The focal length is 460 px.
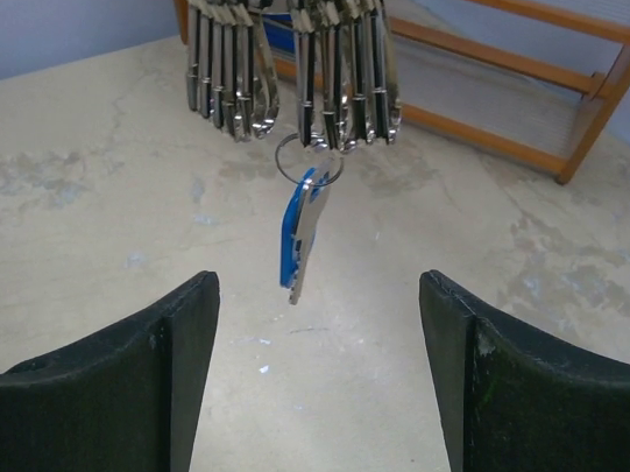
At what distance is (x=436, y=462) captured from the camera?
0.301 m

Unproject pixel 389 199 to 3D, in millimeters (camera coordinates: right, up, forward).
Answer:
(73, 35, 445)

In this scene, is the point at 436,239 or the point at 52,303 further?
the point at 436,239

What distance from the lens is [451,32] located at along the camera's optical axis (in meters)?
0.655

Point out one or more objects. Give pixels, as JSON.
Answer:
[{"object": "blue tag", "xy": [290, 232]}]

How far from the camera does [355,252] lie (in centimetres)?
40.5

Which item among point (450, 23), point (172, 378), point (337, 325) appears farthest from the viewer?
point (450, 23)

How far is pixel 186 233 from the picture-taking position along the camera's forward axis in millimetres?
415

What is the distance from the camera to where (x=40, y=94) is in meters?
0.538

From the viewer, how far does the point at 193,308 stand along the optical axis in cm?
11.7

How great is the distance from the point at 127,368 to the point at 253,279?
0.308m

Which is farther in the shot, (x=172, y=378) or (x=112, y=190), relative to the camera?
(x=112, y=190)

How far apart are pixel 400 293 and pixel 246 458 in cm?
17.2

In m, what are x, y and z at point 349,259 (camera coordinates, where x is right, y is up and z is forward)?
(0.031, -0.020, 0.401)

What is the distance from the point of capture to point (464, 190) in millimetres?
455

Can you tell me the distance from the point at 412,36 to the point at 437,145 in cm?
20.4

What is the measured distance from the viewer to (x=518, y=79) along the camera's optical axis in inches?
22.77

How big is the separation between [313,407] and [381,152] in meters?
0.277
